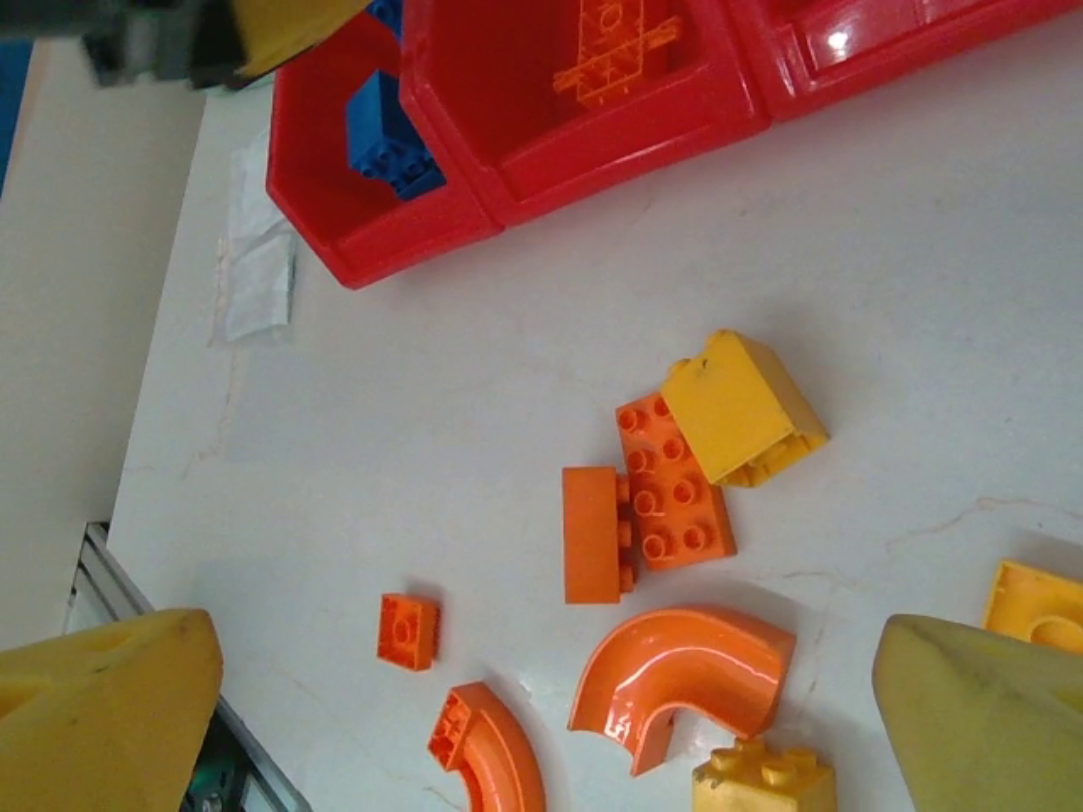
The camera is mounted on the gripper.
Any idea how wide the yellow plastic brick at [742, 415] is? Answer in a sentence.
=> The yellow plastic brick at [742, 415] has a width of 0.040 metres.
Please tell me the depth of the curved orange trough at [716, 663] as seen from the camera. Answer in a sentence.
=> From the lens, the curved orange trough at [716, 663] is about 0.217 metres away.
